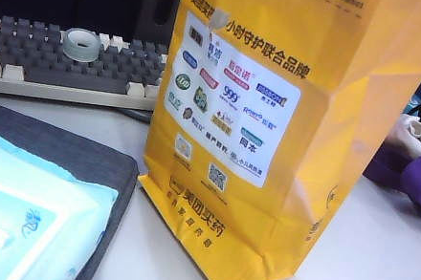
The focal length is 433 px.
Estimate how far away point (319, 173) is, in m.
0.291
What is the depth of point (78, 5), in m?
0.631
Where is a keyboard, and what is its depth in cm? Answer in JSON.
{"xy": [60, 63], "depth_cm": 53.3}
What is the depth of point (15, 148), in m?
0.347
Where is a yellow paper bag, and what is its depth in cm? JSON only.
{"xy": [297, 86], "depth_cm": 26.3}
